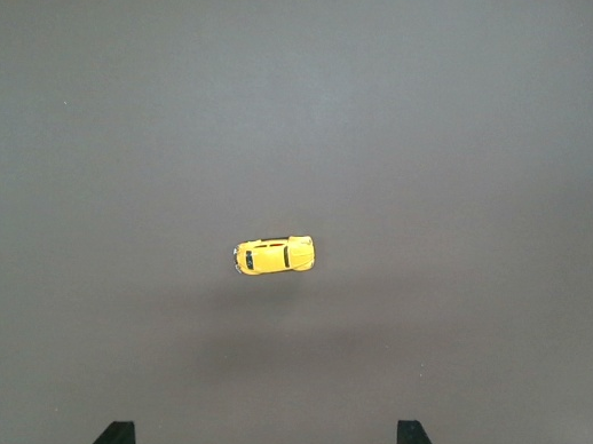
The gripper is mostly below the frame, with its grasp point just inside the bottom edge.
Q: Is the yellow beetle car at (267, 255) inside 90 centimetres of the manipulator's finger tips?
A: yes
